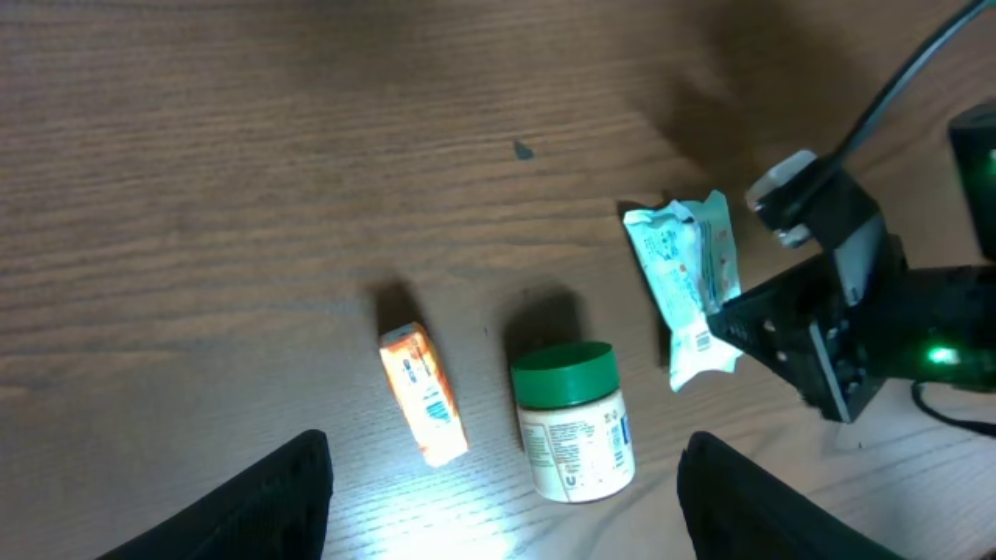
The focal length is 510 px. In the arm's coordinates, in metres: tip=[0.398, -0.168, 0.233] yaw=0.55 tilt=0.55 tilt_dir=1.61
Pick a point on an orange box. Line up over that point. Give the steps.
Orange box: at (413, 366)
Where the gripper would land: (400, 347)
Gap right in the picture ≈ 0.008 m
Gap up in the picture ≈ -0.011 m
Picture right, in the arm's axes = (cos(yaw), sin(yaw)) = (cos(0.55), sin(0.55)) = (0.853, 0.523)
Picture up, in the arm's axes = (-sin(yaw), cos(yaw)) = (-0.523, 0.853)
Move = gap right × picture right + gap up × picture up = 0.008 × (0.853, 0.523) + (-0.011) × (-0.523, 0.853) = (0.013, -0.005) m
New position = tip + move = (0.398, -0.168) + (0.013, -0.005) = (0.411, -0.173) m
Length of the move = √(0.013² + (-0.005)²) = 0.014 m
Lined up before the move (within 0.02 m)? 0.014 < 0.02, so yes
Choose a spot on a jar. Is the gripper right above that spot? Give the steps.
Jar: at (565, 375)
Where the gripper would land: (400, 347)
Gap right in the picture ≈ 0.093 m
Gap up in the picture ≈ -0.017 m
Picture right, in the arm's axes = (cos(yaw), sin(yaw)) = (cos(0.55), sin(0.55)) = (0.853, 0.523)
Picture up, in the arm's axes = (-sin(yaw), cos(yaw)) = (-0.523, 0.853)
Move = gap right × picture right + gap up × picture up = 0.093 × (0.853, 0.523) + (-0.017) × (-0.523, 0.853) = (0.088, 0.034) m
New position = tip + move = (0.398, -0.168) + (0.088, 0.034) = (0.486, -0.134) m
Length of the move = √(0.088² + 0.034²) = 0.094 m
Lined up (within 0.02 m)? 0.094 ≥ 0.02, so no
